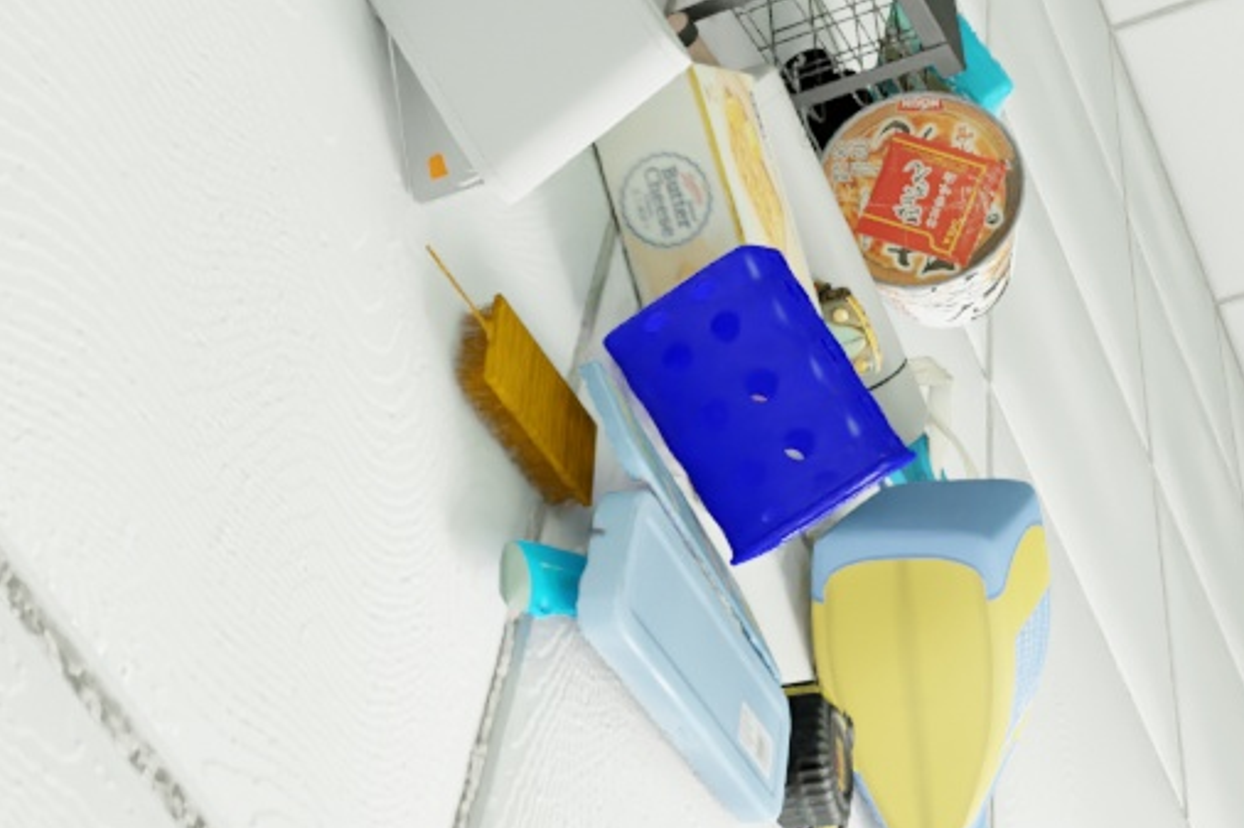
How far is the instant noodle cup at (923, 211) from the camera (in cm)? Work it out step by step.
Edge pixels: (929, 92), (929, 328)
True size across the view ≈ 14.1 cm
Size in pixels = 328 − 92 = 236 px
Focal length ≈ 2260 px
Distance from the camera = focal length × true size ÷ size in pixels = 2260 × 14.1 ÷ 236 = 135.0 cm
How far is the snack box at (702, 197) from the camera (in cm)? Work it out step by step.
Edge pixels: (744, 74), (807, 288)
True size across the view ≈ 10.7 cm
Size in pixels = √((807 − 744)² + (288 − 74)²) = 223 px
Distance from the camera = focal length × true size ÷ size in pixels = 2260 × 10.7 ÷ 223 = 108.4 cm
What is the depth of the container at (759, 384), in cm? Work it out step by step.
Edge pixels: (682, 281), (832, 514)
True size across the view ≈ 12.1 cm
Size in pixels = √((832 − 682)² + (514 − 281)²) = 277 px
Distance from the camera = focal length × true size ÷ size in pixels = 2260 × 12.1 ÷ 277 = 98.7 cm
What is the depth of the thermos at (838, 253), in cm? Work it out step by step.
Edge pixels: (749, 80), (916, 439)
True size across the view ≈ 21.5 cm
Size in pixels = √((916 − 749)² + (439 − 80)²) = 396 px
Distance from the camera = focal length × true size ÷ size in pixels = 2260 × 21.5 ÷ 396 = 122.7 cm
